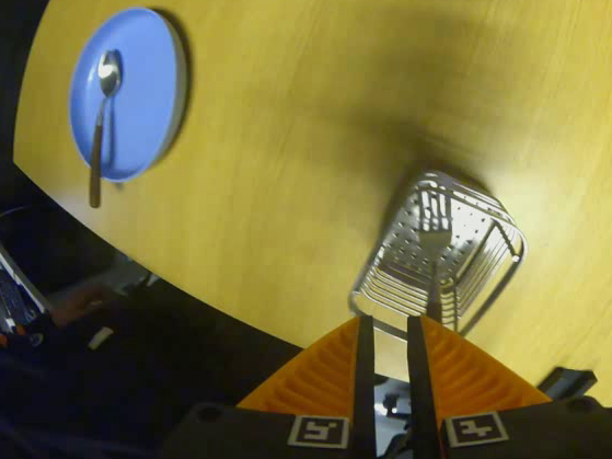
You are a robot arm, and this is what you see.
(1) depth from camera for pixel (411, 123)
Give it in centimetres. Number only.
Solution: 25.8
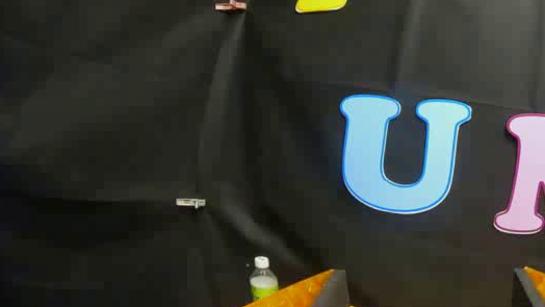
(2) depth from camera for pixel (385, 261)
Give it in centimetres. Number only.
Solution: 83.7
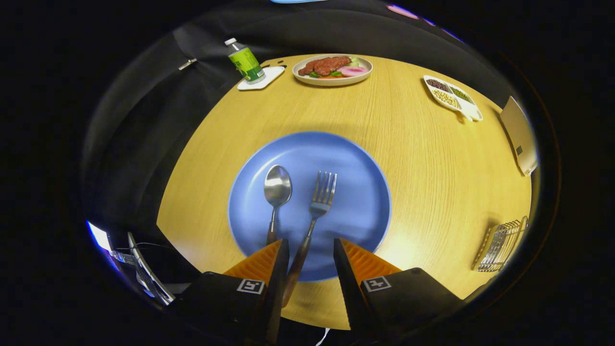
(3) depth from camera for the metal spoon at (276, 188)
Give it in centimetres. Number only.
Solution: 20.8
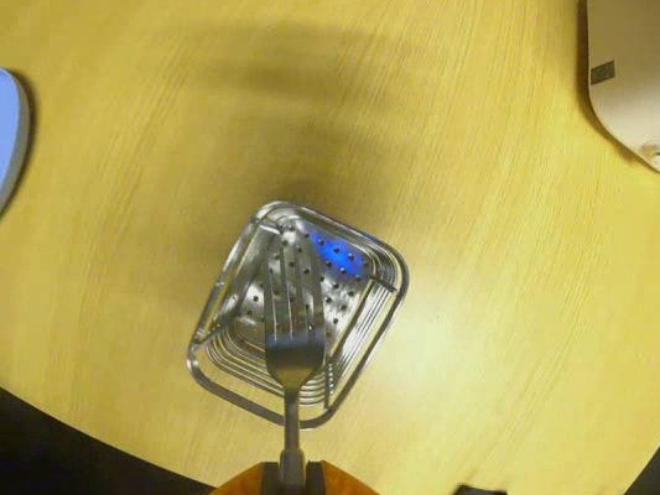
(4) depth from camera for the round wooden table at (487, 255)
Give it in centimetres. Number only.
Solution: 27.2
